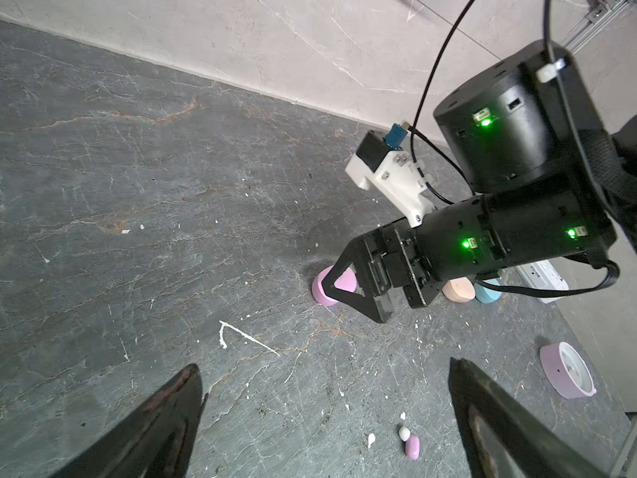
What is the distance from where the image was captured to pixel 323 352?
30.5cm

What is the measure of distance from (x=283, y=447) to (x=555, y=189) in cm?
28.2

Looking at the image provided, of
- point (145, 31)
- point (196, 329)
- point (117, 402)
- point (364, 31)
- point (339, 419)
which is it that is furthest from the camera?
point (364, 31)

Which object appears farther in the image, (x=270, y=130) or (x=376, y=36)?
(x=376, y=36)

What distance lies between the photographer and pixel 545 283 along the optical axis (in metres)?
0.577

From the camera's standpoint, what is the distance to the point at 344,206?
439 mm

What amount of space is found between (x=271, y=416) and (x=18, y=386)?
0.182 meters

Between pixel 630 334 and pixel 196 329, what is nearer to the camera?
pixel 196 329

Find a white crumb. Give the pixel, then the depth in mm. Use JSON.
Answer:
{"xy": [403, 433], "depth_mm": 295}

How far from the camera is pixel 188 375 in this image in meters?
0.086

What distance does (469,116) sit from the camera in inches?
5.83

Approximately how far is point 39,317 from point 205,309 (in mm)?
117

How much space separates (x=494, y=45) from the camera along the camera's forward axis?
22.63 inches

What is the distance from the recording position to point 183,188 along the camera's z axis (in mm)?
321

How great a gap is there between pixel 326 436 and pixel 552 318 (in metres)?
0.609

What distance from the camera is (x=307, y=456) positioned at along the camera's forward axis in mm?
252

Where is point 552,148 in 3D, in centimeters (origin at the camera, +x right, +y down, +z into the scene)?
(13.3, -4.8, 14.4)

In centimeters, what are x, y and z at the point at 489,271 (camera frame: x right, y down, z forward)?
(12.2, 2.1, 18.6)
